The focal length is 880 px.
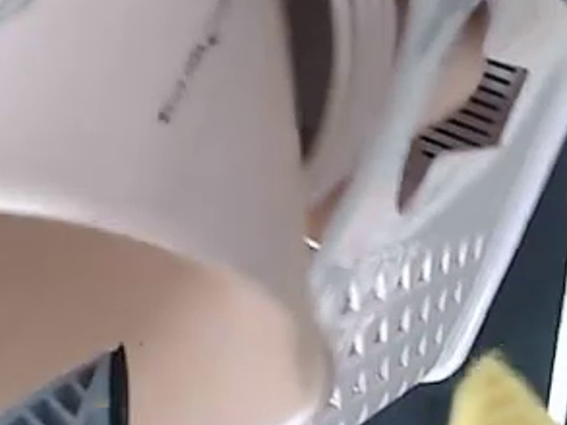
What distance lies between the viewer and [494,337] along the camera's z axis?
32.1 centimetres

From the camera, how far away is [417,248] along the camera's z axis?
23.3cm

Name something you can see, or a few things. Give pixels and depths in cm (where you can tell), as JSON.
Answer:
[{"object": "tan paper cup", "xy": [89, 118]}, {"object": "white perforated plastic basket", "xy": [417, 290], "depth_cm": 24.3}]

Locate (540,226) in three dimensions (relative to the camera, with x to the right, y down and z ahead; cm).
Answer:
(8.6, 0.5, 31.1)

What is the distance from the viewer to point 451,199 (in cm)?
24.1

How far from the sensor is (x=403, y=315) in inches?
9.60

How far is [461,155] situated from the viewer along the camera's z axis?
0.235 m

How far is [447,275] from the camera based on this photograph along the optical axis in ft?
0.847

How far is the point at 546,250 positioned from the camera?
311mm

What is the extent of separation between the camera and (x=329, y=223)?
18.3cm
